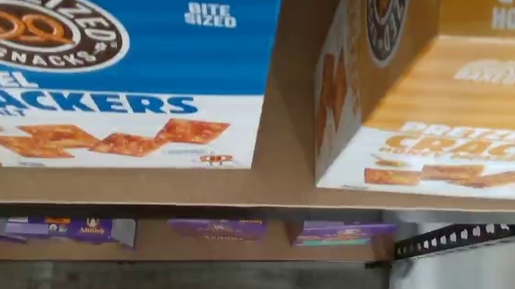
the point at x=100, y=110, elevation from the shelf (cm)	11
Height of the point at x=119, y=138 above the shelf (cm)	7
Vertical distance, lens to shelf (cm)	33
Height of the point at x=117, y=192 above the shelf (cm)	0
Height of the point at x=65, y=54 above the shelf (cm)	16
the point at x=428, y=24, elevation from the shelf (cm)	21
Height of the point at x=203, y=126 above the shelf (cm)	9
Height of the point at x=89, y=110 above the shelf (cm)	11
